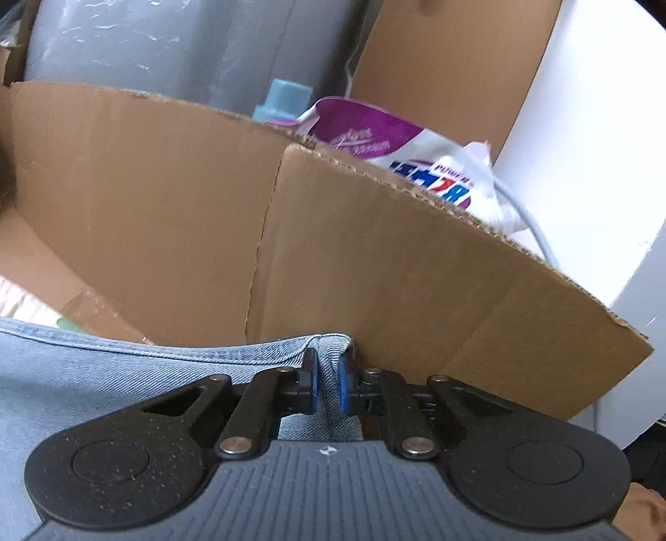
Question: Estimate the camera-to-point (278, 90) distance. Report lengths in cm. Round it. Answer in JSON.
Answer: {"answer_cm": 22}

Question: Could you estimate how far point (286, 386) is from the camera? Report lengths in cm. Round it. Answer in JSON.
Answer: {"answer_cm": 9}

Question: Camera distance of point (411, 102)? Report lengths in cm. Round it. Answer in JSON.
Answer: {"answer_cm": 37}

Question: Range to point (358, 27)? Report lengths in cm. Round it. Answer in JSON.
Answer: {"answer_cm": 36}

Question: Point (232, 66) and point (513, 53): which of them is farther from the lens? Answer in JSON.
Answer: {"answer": "point (513, 53)"}

